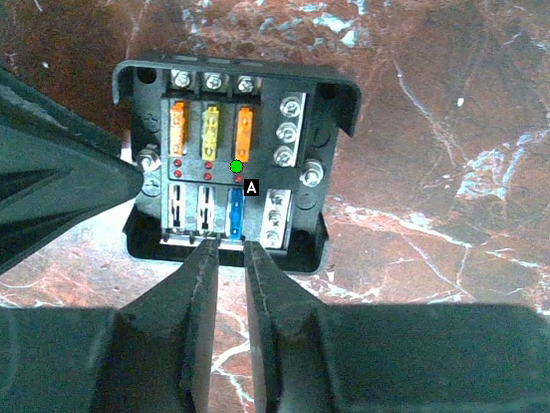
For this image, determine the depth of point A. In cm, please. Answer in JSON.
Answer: {"result_cm": 15.7}
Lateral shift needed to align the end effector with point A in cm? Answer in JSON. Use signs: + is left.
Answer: {"left_cm": -0.7}
